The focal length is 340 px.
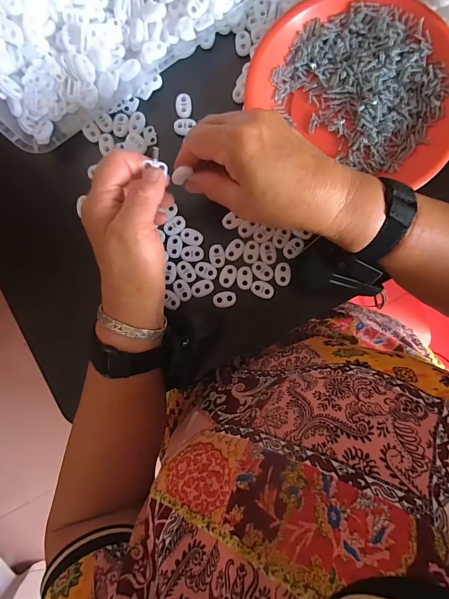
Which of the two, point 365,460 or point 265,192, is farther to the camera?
point 265,192

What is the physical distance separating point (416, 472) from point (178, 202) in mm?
287

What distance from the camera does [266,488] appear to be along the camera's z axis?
0.701 feet

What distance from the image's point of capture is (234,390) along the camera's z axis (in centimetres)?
31.8

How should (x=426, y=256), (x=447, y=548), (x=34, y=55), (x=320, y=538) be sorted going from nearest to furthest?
(x=447, y=548) < (x=320, y=538) < (x=426, y=256) < (x=34, y=55)

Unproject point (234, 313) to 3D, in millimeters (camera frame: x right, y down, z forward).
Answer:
(12, 16, 396)

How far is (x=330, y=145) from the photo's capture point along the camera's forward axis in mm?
325

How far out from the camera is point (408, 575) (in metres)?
0.158

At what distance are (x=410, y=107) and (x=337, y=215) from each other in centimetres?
17.0

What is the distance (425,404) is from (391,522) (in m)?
0.077

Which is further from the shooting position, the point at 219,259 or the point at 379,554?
the point at 219,259

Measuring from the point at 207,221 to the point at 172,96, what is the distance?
0.431 ft

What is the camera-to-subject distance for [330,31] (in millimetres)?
314

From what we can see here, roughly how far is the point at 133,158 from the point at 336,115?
0.207 meters

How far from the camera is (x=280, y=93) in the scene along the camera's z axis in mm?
323

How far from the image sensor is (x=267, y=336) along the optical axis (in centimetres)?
39.9

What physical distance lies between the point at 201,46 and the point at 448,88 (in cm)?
23.4

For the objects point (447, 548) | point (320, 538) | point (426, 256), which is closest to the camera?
point (447, 548)

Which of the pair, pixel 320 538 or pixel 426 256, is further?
pixel 426 256

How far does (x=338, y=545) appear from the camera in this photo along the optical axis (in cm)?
18.4

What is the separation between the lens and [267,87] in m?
0.319

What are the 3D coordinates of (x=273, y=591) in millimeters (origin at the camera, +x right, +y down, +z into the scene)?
(26, 153, 175)

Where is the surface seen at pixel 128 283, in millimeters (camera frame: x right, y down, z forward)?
(-67, -11, 233)
